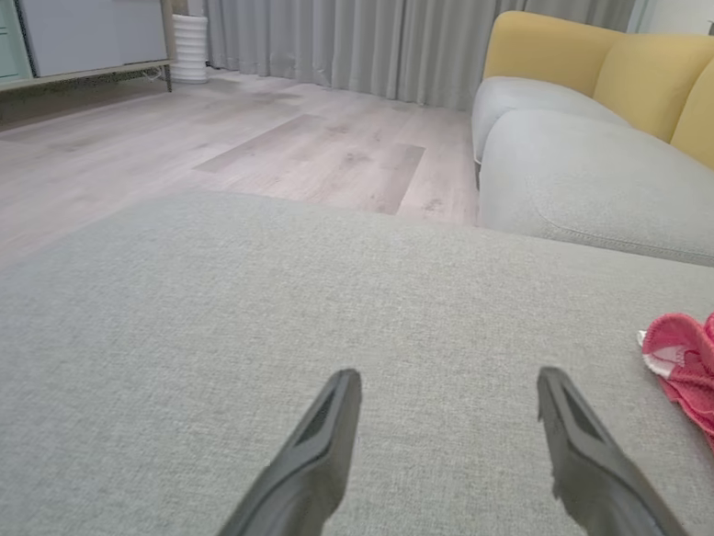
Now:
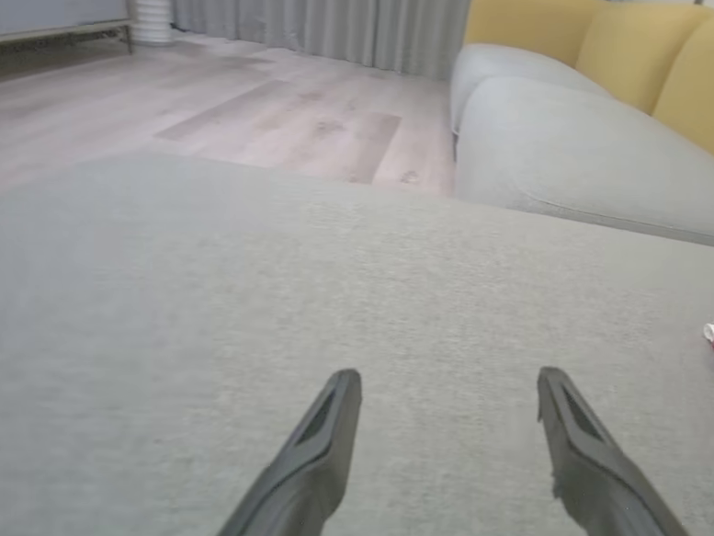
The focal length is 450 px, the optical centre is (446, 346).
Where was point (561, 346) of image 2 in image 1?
[595, 363]
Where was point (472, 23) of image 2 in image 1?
[492, 56]
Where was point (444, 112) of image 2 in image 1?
[466, 142]
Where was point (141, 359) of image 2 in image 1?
[238, 372]
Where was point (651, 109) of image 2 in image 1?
[669, 138]
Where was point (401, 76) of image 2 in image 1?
[423, 108]
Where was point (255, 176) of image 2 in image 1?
[310, 211]
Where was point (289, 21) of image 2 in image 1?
[317, 58]
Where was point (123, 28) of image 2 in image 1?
[163, 68]
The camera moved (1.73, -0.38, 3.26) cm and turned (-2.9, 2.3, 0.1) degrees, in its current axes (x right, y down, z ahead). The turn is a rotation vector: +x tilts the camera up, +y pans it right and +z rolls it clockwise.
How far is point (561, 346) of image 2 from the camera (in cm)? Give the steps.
In image 1: (595, 363)
Lens distortion: small
With the camera's turn undone = (595, 363) rotated by (2.9, -2.3, -0.1) degrees = (575, 340)
Shift in x = 575 - 561 = 14 px
Pixels from centre = 575 - 446 = 129 px
Depth = (focal length × move right - pixels from centre × move ahead) / shift = (450 × 1.73 - 129 × 3.26) / 14 = (778.5 - 420.54) / 14 = 357.96 / 14 = 25.6 cm
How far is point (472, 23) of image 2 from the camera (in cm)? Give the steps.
In image 1: (492, 56)
Lens distortion: small
With the camera's turn undone = (492, 56) rotated by (2.9, -2.3, -0.1) degrees = (475, 24)
Shift in x = 475 - 472 = 3 px, too small to triangulate
Depth by eye ≈ 242.7 cm
